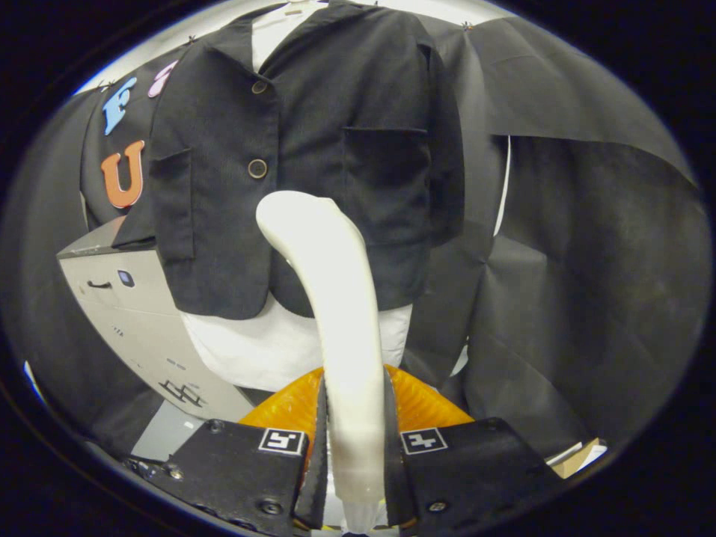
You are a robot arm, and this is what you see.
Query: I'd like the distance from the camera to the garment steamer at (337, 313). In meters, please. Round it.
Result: 0.11 meters
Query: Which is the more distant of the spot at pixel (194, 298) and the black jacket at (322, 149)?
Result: the spot at pixel (194, 298)
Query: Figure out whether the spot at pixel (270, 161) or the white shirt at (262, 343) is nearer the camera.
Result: the spot at pixel (270, 161)
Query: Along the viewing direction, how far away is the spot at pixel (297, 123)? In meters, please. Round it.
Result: 0.18 meters
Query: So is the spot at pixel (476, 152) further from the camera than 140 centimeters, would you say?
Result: no
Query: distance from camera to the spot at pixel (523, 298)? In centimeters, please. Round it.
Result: 63 centimeters
